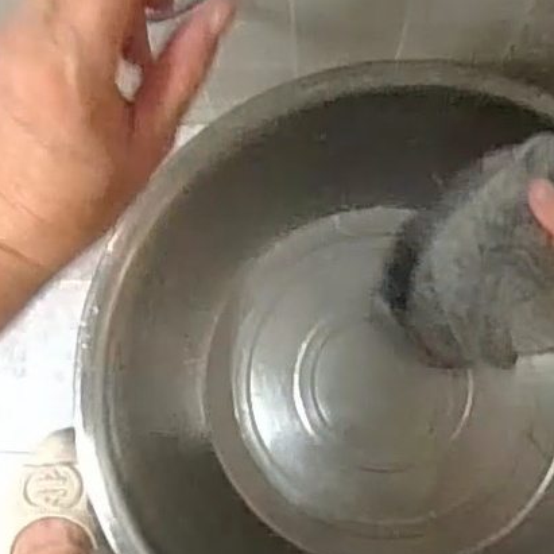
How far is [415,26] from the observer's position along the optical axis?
58.8 centimetres

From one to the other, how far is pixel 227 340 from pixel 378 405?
0.143 m

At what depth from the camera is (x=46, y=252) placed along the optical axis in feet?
1.018

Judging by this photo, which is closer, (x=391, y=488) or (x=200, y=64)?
(x=200, y=64)

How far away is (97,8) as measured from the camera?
0.884 feet

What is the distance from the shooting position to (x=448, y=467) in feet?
2.497

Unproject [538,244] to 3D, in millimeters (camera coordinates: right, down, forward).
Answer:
(135, -17, 463)

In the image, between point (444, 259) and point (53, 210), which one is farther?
point (444, 259)

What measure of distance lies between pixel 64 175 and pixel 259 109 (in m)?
0.361

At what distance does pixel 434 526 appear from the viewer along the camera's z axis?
75.0 cm

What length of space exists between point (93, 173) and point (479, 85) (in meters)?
0.431

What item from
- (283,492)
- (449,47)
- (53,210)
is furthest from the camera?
(283,492)

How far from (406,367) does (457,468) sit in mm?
95

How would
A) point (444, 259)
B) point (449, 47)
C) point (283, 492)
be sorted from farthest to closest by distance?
point (283, 492), point (449, 47), point (444, 259)

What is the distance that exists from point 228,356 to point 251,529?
0.146m

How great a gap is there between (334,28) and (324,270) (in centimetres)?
24.0

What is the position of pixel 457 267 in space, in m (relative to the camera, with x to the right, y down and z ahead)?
(0.102, -0.005, 0.506)

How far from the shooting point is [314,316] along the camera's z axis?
30.16 inches

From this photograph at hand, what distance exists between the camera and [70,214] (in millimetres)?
300

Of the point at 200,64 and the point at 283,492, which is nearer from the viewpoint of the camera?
the point at 200,64

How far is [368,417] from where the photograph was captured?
0.768 meters

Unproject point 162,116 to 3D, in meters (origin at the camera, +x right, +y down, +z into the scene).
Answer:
(-0.040, -0.056, 0.302)

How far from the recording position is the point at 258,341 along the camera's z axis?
75.9cm
